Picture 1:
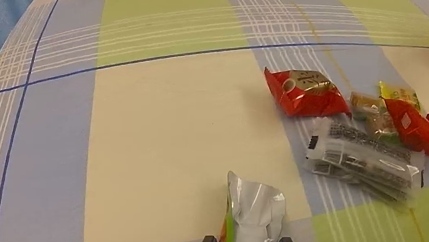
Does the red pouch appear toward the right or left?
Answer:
right
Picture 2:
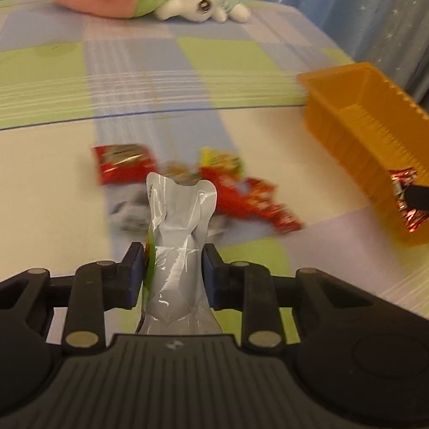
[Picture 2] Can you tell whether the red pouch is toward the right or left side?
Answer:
left
